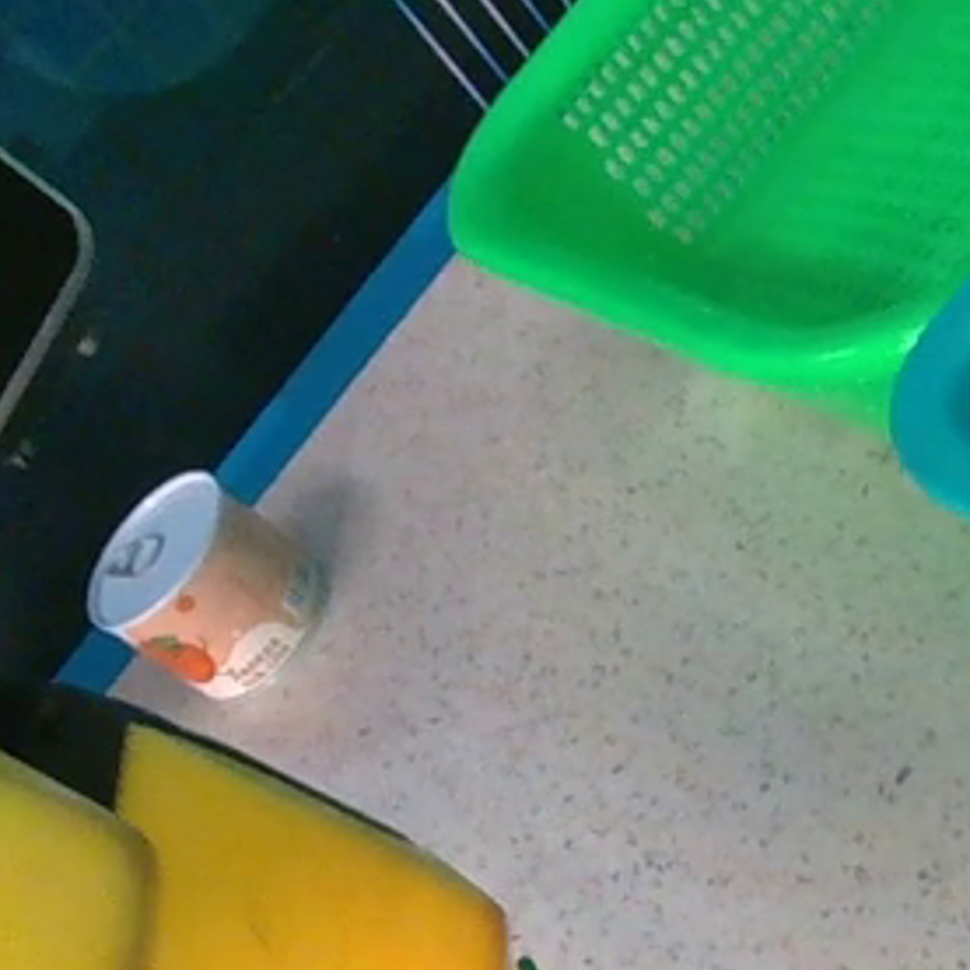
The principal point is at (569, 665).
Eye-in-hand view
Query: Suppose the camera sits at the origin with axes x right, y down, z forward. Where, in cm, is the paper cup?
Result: -14.0, -3.1, 52.1
